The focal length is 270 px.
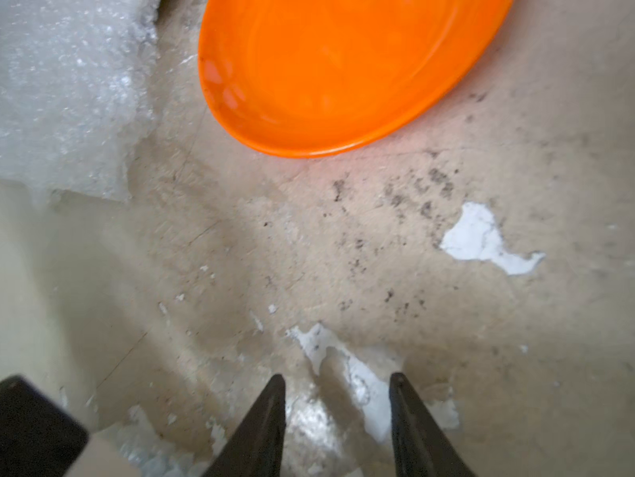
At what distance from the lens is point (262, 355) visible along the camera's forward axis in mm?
121

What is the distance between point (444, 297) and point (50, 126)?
271 millimetres

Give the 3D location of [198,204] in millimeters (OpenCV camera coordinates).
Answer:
(-66, -18, 154)

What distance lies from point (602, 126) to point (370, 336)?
10.7 cm

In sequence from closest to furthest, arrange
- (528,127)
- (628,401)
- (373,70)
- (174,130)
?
(628,401)
(528,127)
(373,70)
(174,130)

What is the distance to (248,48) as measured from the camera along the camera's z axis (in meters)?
0.145

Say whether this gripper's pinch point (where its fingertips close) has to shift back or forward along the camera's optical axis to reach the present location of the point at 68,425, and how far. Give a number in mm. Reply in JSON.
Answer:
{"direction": "back", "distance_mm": 19}

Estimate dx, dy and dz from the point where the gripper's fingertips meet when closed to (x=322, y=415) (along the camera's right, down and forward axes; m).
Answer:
(-0.005, 0.015, 0.011)

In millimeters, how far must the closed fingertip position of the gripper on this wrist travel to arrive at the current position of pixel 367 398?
15

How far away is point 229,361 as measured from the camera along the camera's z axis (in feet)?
0.420

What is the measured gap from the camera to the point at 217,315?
0.135 m

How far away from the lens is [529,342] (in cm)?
8.3

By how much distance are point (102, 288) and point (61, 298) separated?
0.040 m

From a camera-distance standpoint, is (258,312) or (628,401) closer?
(628,401)

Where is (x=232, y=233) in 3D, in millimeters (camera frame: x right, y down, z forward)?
(-43, -3, 140)

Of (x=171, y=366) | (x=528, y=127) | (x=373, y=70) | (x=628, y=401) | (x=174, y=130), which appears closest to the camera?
(x=628, y=401)

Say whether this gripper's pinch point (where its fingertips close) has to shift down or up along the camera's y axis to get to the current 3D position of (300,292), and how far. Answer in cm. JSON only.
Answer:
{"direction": "up", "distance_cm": 2.8}

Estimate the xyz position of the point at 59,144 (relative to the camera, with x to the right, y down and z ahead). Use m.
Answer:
(-0.174, -0.059, 0.194)

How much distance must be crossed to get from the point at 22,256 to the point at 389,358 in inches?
10.97

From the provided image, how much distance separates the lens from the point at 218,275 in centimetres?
13.9

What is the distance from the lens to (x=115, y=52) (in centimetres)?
17.7

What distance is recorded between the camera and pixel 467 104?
10.4 centimetres

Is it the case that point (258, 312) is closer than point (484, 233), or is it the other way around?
point (484, 233)

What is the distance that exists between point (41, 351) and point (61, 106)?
153mm

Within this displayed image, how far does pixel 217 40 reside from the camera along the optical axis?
0.146 meters

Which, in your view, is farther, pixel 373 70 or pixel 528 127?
pixel 373 70

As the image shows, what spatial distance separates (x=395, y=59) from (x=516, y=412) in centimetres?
13.1
